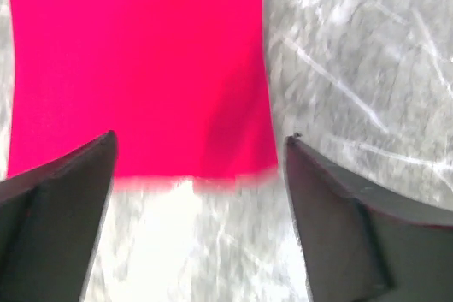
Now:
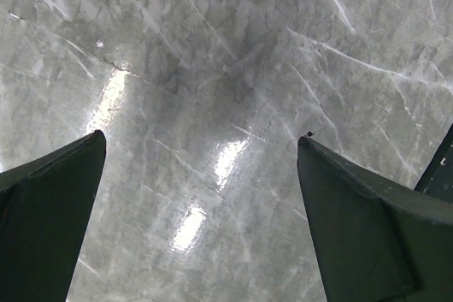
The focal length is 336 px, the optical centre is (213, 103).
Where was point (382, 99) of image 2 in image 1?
[428, 188]
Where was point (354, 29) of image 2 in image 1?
[386, 129]
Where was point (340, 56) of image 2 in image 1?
[379, 153]
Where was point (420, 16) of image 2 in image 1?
[448, 111]
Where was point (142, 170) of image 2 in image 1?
[217, 265]
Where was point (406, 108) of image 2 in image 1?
out of view
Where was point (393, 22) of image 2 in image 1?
[422, 119]
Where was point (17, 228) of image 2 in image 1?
on the gripper
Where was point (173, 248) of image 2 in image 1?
out of view
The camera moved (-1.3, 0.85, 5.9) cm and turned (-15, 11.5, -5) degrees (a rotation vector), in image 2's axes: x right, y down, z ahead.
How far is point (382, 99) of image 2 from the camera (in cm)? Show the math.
Match in image 1: (428, 188)
Lens distortion: small
Without the rotation = (428, 188) rotated by (15, -11.5, 5) degrees = (334, 108)
Disparity in x = 334 - 382 = -48 px
Pixels from centre = 334 - 213 = 121 px
Depth = (focal length * move right - pixels from centre * move ahead) / disparity = (336 * (-1.3) - 121 * 5.9) / (-48) = (-436.8 - 713.9) / (-48) = -1150.7 / (-48) = 24.0 cm
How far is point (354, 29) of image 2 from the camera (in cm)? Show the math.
Match in image 1: (386, 129)
Lens distortion: small
Without the rotation = (386, 129) rotated by (15, -11.5, 5) degrees = (310, 53)
Disparity in x = 310 - 354 = -44 px
Pixels from centre = 310 - 213 = 97 px
Depth = (focal length * move right - pixels from centre * move ahead) / disparity = (336 * (-1.3) - 97 * 5.9) / (-44) = (-436.8 - 572.3) / (-44) = -1009.1 / (-44) = 22.9 cm
